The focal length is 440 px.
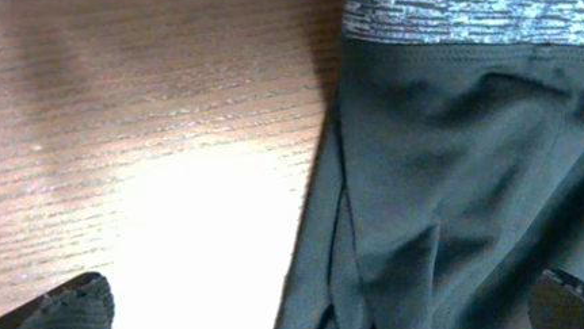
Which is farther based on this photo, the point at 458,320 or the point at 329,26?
the point at 458,320

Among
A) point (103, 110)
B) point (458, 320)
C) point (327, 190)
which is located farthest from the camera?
point (458, 320)

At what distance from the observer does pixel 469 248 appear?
0.605ft

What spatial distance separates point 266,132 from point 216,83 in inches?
1.01

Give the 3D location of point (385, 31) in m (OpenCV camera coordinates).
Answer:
(0.035, -0.049, 0.158)

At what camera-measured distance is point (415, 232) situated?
0.18 m

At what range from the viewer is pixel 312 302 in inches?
7.26

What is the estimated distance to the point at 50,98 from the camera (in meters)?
0.15

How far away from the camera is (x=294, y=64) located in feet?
0.54

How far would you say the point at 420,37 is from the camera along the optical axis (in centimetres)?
16.1

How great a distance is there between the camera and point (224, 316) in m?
0.18

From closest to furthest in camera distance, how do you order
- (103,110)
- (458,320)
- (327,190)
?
1. (103,110)
2. (327,190)
3. (458,320)

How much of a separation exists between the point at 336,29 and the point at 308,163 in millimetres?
53

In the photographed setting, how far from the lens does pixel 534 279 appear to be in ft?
0.66

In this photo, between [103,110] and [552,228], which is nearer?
[103,110]

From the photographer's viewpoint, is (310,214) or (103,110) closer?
(103,110)

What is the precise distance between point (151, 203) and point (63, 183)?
0.03 m

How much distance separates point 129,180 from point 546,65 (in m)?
0.17

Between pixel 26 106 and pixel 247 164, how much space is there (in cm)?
7.5

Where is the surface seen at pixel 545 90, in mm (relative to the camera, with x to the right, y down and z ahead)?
(107, -31, 176)

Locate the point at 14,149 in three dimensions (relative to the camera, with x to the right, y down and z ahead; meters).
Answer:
(-0.090, -0.005, 0.149)

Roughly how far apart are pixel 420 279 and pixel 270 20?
118mm

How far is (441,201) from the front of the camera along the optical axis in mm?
179
